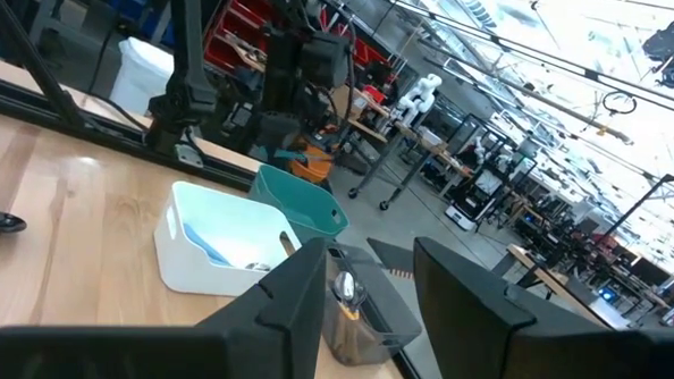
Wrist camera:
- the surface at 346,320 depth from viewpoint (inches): 21.1
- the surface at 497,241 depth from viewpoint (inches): 211.9
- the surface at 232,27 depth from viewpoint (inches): 147.4
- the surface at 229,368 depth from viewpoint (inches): 1.4
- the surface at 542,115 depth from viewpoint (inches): 210.8
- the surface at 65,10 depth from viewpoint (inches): 105.6
